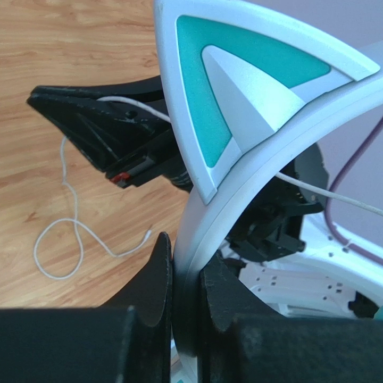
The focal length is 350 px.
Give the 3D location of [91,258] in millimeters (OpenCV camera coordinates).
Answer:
(-171, 113, 584)

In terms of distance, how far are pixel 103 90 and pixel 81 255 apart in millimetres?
376

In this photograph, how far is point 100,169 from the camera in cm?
29.5

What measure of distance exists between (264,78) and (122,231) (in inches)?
22.69

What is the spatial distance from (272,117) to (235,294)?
0.044 m

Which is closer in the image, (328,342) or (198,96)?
(328,342)

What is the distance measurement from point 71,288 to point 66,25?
45.5 centimetres

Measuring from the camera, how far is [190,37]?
0.083 m

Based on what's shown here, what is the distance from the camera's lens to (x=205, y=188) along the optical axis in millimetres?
96

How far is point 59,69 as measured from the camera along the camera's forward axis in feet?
1.931

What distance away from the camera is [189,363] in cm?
9.8

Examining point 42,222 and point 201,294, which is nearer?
point 201,294

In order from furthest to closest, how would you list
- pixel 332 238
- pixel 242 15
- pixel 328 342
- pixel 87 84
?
pixel 87 84, pixel 332 238, pixel 242 15, pixel 328 342

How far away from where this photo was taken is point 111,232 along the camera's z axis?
0.619 meters

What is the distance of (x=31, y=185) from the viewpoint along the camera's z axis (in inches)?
20.94

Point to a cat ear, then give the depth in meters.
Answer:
(221, 96), 0.087 meters

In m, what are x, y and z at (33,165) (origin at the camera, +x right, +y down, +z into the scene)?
(-0.247, -0.041, 0.537)

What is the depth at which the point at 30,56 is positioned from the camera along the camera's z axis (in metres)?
0.556
